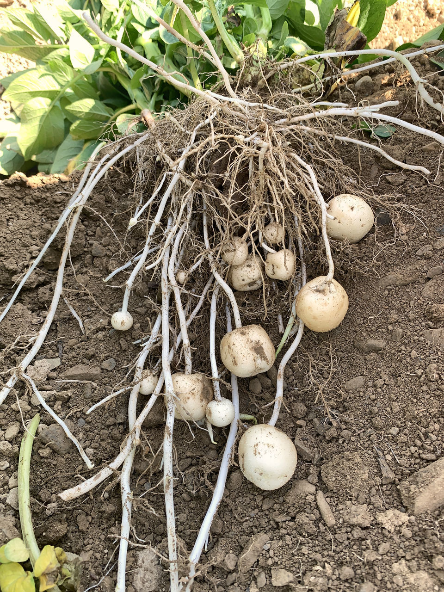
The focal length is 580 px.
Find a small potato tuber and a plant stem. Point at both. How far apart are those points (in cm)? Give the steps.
Small potato tuber: pixel (267, 456), depth ≈ 39.5 cm
Plant stem: pixel (25, 490), depth ≈ 40.6 cm
Difference in the image plane ≈ 16.9 cm
Depth difference = 40.6 - 39.5 = 1.1 cm
Distance = √(difference in the image plane² + depth difference²) = √(16.9² + 1.1²) = 16.9 cm
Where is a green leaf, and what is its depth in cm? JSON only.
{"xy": [40, 126], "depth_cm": 60.6}
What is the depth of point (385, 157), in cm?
51.2
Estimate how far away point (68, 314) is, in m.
0.488
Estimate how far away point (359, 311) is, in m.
0.466
